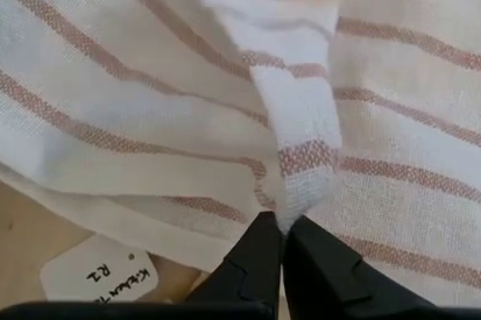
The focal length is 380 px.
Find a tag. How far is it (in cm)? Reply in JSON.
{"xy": [100, 275], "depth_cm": 17.4}
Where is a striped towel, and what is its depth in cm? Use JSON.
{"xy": [417, 102], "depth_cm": 16.3}
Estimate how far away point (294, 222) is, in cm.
9.4
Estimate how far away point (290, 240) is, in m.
0.086
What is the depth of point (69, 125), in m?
0.158
